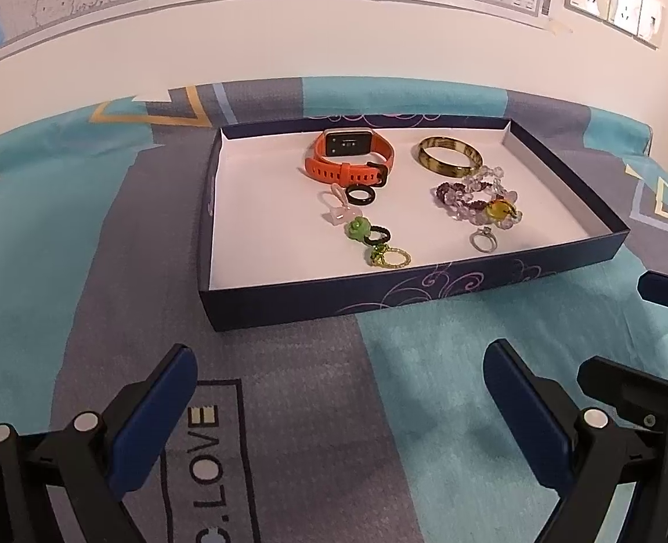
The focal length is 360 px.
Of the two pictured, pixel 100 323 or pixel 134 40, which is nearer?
pixel 100 323

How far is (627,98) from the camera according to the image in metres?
0.39

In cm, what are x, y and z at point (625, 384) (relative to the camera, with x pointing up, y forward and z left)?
(-4.5, 9.4, -10.7)

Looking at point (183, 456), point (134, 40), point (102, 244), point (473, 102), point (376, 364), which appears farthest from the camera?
point (473, 102)

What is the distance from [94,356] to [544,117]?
53.6 cm

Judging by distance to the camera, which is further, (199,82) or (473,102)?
(473,102)

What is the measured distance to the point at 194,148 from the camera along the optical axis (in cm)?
30.6

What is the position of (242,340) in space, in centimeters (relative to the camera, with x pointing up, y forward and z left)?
(-3.5, 17.4, 4.6)

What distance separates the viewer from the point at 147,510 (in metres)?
0.11

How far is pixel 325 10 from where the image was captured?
0.958 feet

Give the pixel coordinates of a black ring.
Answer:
[357,195]

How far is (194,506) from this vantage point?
115 millimetres

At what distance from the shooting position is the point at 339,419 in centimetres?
14.9

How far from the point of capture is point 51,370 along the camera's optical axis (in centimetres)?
14.5

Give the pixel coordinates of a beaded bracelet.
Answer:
[479,204]

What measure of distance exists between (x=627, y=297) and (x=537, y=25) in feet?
1.15

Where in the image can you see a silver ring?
[483, 240]

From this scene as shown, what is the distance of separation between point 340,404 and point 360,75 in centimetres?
33.8

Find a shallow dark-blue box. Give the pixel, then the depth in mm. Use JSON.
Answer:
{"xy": [277, 306], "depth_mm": 169}

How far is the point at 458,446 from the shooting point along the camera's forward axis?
139 millimetres

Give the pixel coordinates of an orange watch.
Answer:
(348, 158)

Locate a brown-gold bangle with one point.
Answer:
(448, 155)

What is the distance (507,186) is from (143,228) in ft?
0.97
